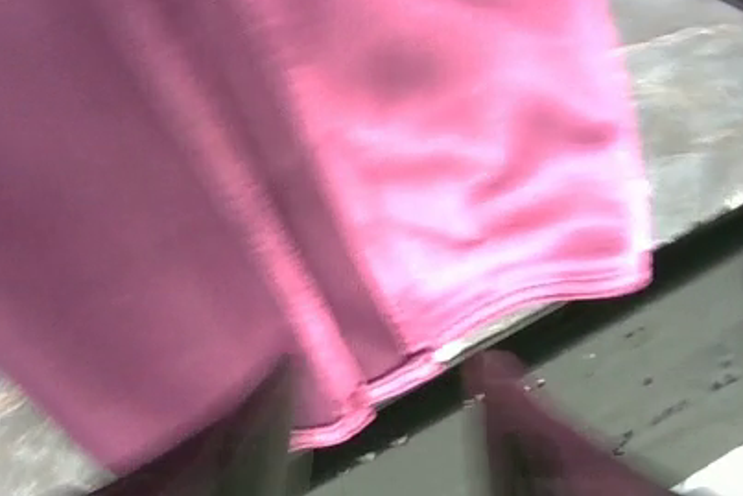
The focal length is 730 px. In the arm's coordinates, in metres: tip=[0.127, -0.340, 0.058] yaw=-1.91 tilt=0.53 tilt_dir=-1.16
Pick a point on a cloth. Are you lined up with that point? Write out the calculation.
Cloth: at (181, 111)
Going straight down, the gripper lands at: (316, 270)
Offset right in the image: about -0.029 m
Offset up in the image: about 0.048 m
Image right, in the arm's axes = (cos(yaw), sin(yaw)) = (cos(-1.91), sin(-1.91)) = (-0.333, -0.943)
Image up, in the arm's axes = (-sin(yaw), cos(yaw)) = (0.943, -0.333)
Move = offset right * image right + offset up * image up = -0.029 * (-0.333, -0.943) + 0.048 * (0.943, -0.333) = (0.055, 0.011) m
Goal = tip + move = (0.127, -0.340) + (0.055, 0.011) = (0.182, -0.329) m
Length of the move = sqrt(0.055^2 + 0.011^2) = 0.056 m
Lined up (within 0.02 m)? 0.056 >= 0.02, so no
